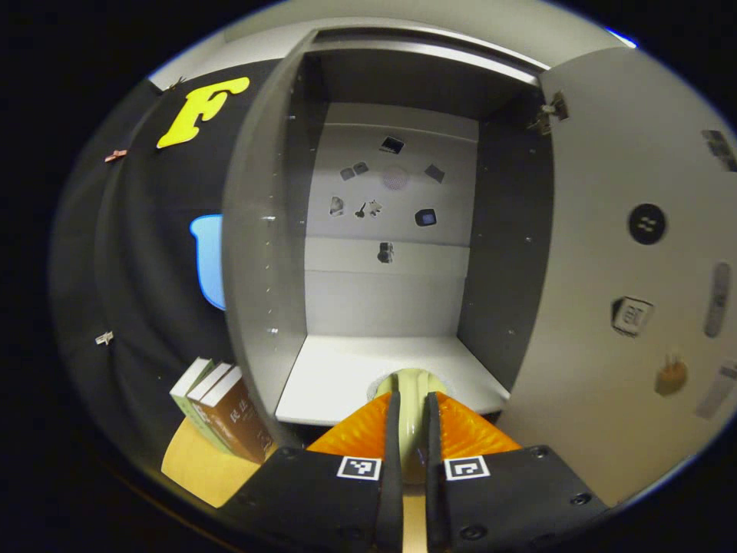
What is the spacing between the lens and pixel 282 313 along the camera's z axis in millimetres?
372

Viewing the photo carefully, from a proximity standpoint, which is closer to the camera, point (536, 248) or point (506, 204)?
point (536, 248)

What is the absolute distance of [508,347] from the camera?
324mm

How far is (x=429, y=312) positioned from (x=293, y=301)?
0.302 m

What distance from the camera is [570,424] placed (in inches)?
5.90

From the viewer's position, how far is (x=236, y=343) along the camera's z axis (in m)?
0.229

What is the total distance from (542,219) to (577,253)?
0.092m

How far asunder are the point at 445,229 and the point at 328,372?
1.335 feet

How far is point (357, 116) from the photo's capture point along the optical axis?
18.11 inches

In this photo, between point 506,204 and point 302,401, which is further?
point 506,204

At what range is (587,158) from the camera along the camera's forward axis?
0.152m

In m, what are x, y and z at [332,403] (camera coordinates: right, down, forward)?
(-0.059, 0.204, 0.307)

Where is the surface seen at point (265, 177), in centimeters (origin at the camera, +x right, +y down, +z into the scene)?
(-13.0, -13.3, 25.6)

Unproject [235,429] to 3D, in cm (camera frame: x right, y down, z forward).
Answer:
(-28.1, 32.8, 33.6)

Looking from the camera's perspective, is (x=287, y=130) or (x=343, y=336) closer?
(x=287, y=130)

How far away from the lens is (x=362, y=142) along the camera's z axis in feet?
1.554

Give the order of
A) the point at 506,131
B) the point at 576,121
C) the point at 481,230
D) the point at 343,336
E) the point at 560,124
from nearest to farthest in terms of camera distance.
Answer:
the point at 576,121, the point at 560,124, the point at 506,131, the point at 481,230, the point at 343,336

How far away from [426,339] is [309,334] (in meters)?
0.275

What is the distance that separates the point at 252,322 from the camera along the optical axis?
259 mm

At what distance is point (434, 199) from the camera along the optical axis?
49.9 cm

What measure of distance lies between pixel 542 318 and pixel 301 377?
1.236ft

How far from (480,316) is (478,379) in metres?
0.143

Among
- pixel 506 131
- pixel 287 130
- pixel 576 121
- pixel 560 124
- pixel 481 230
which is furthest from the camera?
pixel 481 230
